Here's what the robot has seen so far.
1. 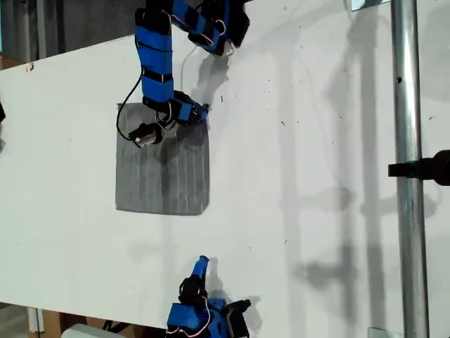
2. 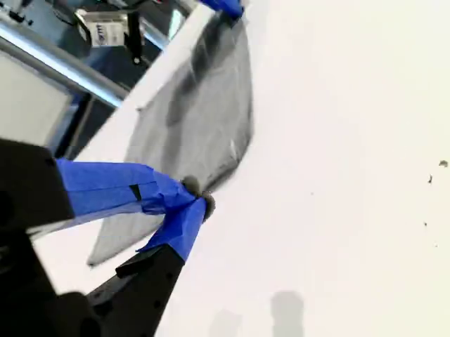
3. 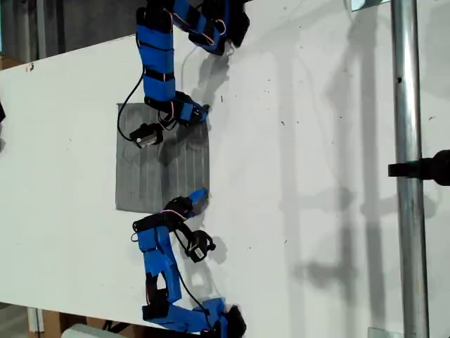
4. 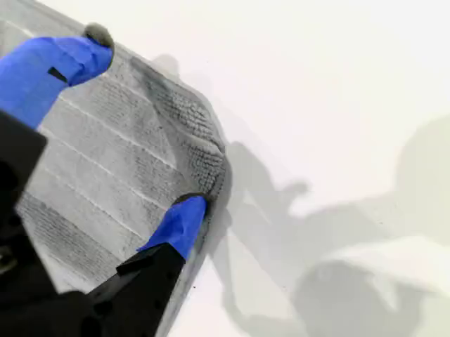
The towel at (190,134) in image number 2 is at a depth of 35 cm.
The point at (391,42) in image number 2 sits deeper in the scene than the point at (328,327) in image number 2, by 4 cm.
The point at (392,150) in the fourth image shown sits 12 cm from the camera.
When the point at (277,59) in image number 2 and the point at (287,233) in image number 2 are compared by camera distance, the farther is the point at (277,59) in image number 2.
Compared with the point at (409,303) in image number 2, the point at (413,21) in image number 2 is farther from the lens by 6 cm.
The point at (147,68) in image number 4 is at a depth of 15 cm.
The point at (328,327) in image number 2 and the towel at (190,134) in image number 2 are 25 cm apart.
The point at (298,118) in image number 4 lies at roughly 13 cm from the camera.
